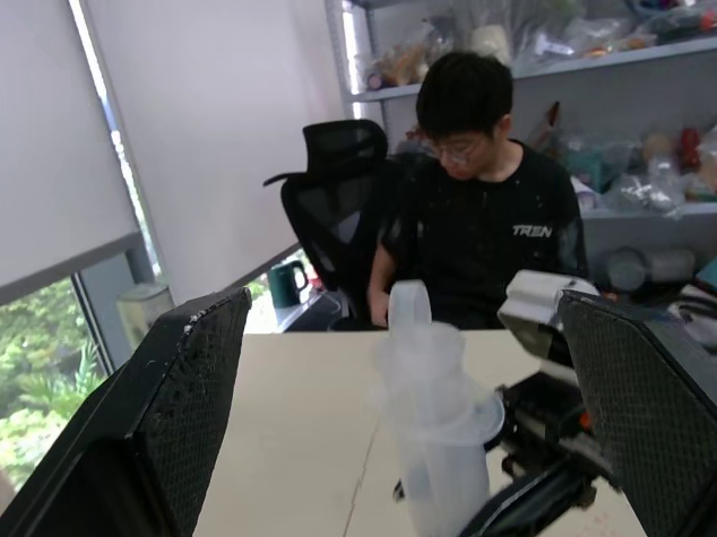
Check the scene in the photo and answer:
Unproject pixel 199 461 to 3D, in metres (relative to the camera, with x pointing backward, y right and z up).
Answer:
(-0.072, -0.026, -0.032)

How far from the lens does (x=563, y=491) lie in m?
0.20

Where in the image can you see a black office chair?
(331,190)

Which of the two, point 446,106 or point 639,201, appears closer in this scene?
point 446,106

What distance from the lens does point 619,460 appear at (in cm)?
8.1

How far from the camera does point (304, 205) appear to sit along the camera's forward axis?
1102mm

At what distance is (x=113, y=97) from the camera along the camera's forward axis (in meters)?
0.91

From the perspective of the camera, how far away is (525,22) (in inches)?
55.76

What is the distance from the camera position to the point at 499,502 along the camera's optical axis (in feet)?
0.61

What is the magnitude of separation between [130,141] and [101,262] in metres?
0.26

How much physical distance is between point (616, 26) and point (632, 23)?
47 millimetres

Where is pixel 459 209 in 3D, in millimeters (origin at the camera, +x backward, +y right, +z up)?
(-983, 223, 129)

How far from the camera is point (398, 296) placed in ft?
0.73

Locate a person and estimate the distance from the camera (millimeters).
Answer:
(484, 224), 968 millimeters

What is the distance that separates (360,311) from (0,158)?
766 millimetres

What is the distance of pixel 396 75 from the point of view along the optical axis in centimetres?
156.1

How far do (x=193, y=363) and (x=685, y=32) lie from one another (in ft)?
5.49

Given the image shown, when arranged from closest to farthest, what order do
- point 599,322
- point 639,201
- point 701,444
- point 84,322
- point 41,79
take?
point 701,444 < point 599,322 < point 41,79 < point 84,322 < point 639,201

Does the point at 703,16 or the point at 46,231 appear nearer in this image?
the point at 46,231
